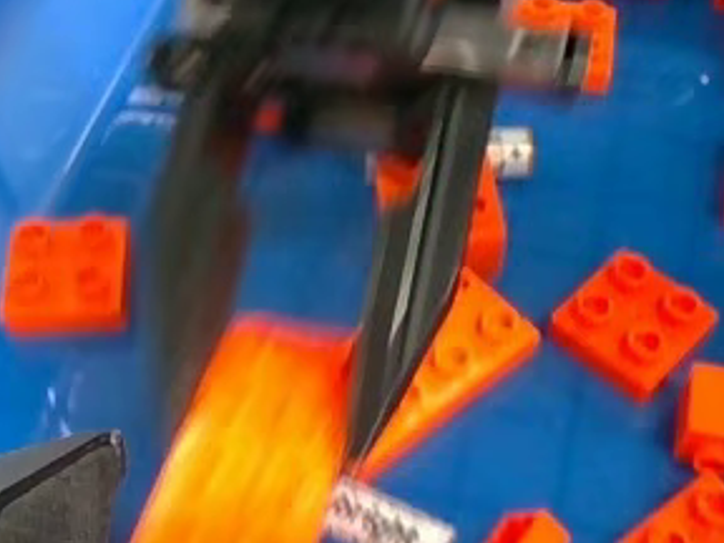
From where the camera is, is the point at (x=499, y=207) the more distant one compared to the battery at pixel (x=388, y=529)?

yes

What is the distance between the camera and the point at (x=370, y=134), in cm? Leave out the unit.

19.7

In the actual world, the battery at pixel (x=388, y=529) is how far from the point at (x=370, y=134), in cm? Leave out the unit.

8.1

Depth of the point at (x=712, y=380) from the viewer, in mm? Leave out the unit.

224

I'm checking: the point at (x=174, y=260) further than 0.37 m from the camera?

no

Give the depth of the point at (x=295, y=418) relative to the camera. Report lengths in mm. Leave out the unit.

182

